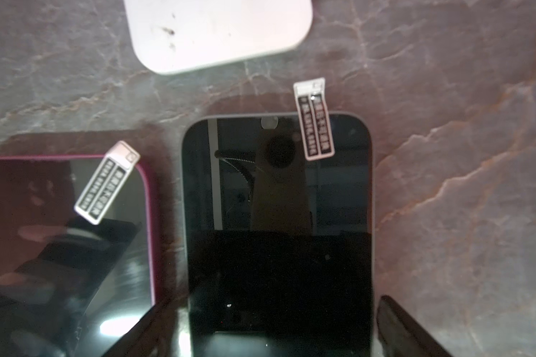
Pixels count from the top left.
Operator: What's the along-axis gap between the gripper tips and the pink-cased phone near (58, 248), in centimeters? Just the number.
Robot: 0.8
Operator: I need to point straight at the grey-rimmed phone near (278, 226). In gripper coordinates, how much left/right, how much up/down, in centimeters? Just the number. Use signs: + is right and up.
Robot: (0.2, 3.1)
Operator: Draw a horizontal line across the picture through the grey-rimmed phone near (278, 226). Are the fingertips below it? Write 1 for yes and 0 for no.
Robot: 1
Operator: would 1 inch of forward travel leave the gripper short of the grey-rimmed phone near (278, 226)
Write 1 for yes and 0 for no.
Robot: 0
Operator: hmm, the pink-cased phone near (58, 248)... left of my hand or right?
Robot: left
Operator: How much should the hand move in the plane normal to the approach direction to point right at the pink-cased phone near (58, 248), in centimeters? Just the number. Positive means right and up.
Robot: (-8.2, 2.4)
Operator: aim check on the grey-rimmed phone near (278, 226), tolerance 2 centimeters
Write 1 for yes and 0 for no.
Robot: 0
